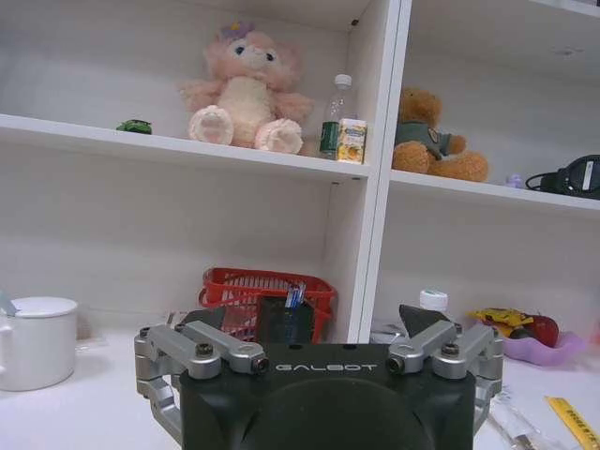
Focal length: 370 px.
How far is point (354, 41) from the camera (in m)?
0.778
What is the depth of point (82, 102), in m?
0.748
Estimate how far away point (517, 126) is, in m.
0.913
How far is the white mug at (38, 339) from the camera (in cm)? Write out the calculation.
True size ≈ 11.9 cm
Edges: (38, 297), (38, 389)
Size in the image = 389 − 297 = 92 px
Distance from the camera = focal length × true size ÷ size in the image = 370 × 11.9 ÷ 92 = 47.9 cm
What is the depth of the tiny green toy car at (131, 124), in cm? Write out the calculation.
True size ≈ 4.9 cm
Edges: (120, 123), (151, 128)
Size in the image = √((151 − 120)² + (128 − 123)²) = 31 px
Distance from the camera = focal length × true size ÷ size in the image = 370 × 4.9 ÷ 31 = 58.5 cm
